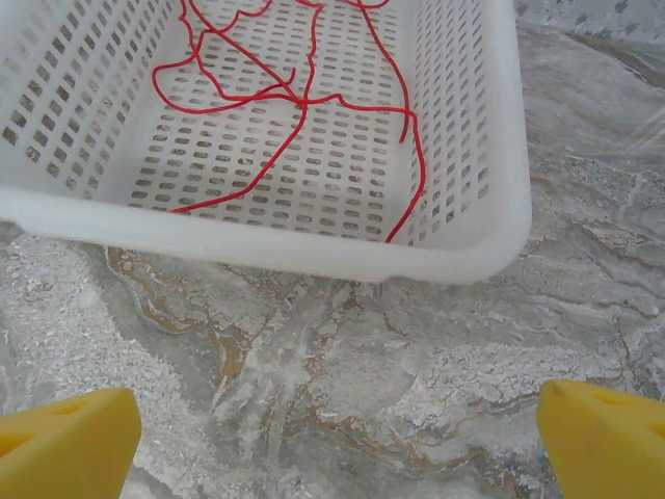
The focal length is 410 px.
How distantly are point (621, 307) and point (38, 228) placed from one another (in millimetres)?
339

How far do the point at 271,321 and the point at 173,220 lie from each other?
110 mm

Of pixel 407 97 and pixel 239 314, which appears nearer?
pixel 239 314

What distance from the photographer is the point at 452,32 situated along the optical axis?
279mm

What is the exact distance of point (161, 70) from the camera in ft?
0.985

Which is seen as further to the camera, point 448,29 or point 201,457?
point 448,29

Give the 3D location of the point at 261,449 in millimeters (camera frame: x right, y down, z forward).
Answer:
(-40, 109, 221)

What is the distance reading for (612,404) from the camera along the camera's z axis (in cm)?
7.6

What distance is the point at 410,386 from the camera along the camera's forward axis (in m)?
0.243

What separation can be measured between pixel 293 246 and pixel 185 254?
0.134 ft

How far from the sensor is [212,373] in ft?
0.767

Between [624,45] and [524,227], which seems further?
[624,45]

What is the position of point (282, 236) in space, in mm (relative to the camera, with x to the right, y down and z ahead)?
(-20, -5, 159)

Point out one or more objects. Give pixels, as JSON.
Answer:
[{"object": "red cables", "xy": [301, 102]}]

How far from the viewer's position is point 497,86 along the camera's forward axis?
213 mm

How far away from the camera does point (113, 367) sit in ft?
0.753

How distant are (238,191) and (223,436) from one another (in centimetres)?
15.2

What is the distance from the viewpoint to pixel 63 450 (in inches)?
2.77
